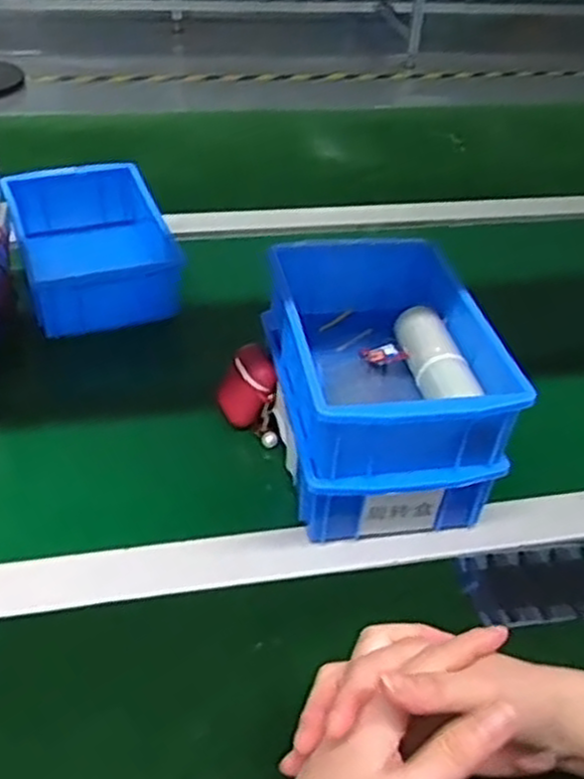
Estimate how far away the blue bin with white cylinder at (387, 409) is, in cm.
56.4
